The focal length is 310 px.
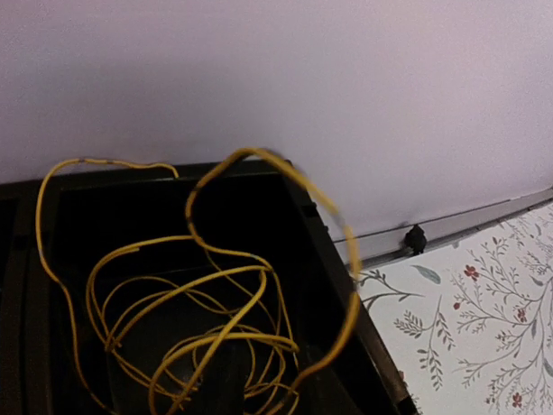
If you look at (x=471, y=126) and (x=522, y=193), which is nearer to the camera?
(x=471, y=126)

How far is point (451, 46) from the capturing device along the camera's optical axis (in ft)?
0.448

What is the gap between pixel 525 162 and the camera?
0.308m

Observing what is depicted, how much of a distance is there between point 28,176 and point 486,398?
0.317 m

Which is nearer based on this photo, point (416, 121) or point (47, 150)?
point (47, 150)

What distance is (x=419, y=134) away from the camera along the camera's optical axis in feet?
0.614

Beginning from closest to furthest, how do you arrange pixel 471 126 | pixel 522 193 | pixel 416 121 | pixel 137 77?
pixel 137 77 → pixel 416 121 → pixel 471 126 → pixel 522 193

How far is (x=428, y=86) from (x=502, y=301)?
0.215m

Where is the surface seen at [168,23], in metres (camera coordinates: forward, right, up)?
(0.090, -0.038, 0.065)

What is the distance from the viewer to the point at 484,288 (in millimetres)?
234

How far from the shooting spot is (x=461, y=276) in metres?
0.238

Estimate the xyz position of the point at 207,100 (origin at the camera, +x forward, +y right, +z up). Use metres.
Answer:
(0.121, -0.029, 0.045)

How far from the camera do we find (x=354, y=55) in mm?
126

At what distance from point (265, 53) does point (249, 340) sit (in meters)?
0.144

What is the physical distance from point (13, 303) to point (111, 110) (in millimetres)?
82

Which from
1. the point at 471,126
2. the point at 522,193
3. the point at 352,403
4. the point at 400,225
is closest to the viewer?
the point at 352,403

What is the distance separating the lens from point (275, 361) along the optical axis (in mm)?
155

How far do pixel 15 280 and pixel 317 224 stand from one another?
0.121 meters

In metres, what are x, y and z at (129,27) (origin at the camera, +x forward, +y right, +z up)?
(0.086, -0.051, 0.062)

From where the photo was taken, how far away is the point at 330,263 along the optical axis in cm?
11.8

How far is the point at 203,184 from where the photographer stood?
13.5cm

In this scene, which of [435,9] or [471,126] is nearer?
[435,9]

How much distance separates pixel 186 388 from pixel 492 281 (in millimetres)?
279
